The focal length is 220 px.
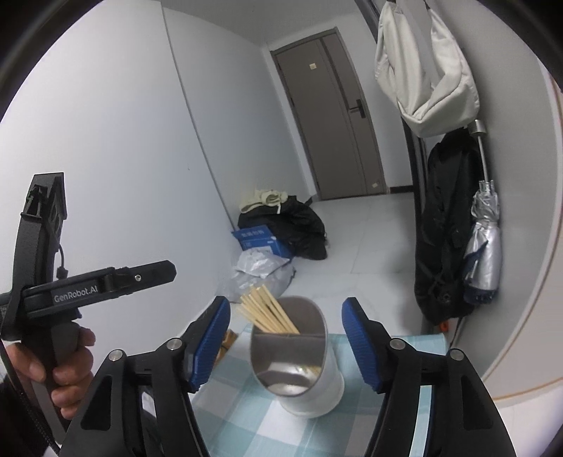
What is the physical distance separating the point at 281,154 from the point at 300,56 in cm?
125.5

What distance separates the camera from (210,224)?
4.273ft

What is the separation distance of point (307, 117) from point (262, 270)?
74.15 inches

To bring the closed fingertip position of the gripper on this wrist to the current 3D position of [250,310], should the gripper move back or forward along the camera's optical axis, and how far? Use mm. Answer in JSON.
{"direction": "forward", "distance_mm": 157}

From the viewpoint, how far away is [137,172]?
0.857 m

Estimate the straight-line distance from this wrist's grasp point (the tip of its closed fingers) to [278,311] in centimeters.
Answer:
17.6

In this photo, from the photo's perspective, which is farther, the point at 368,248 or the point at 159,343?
the point at 368,248

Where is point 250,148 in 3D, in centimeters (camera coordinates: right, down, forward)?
(-30.8, -78.9, 167.0)

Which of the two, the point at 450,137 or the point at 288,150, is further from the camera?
the point at 288,150

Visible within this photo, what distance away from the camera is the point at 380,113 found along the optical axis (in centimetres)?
181.1

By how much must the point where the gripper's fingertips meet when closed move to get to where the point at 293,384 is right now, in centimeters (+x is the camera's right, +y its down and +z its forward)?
(0.6, 14.3, 10.4)

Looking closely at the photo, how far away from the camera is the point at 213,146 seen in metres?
1.315

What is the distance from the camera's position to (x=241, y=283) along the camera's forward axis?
1270 mm

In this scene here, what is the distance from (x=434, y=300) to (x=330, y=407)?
31.5cm

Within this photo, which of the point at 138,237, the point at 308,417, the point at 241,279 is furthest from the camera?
the point at 241,279

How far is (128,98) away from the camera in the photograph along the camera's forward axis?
0.726 meters

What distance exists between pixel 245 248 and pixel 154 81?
131.1cm

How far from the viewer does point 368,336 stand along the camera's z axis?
86 mm

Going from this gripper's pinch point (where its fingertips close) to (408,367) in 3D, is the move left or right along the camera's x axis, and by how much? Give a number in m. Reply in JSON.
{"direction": "right", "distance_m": 0.044}

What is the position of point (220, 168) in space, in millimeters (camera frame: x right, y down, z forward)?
(-461, -513, 1378)

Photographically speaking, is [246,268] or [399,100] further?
[246,268]

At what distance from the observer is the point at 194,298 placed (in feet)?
3.787

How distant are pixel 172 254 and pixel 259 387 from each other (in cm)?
93.6

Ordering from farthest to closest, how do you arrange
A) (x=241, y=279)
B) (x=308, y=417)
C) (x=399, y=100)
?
(x=241, y=279), (x=399, y=100), (x=308, y=417)

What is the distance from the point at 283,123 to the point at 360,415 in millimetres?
2509

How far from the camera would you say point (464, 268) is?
1.016 ft

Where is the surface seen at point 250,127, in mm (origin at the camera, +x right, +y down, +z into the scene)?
(-326, -998, 1668)
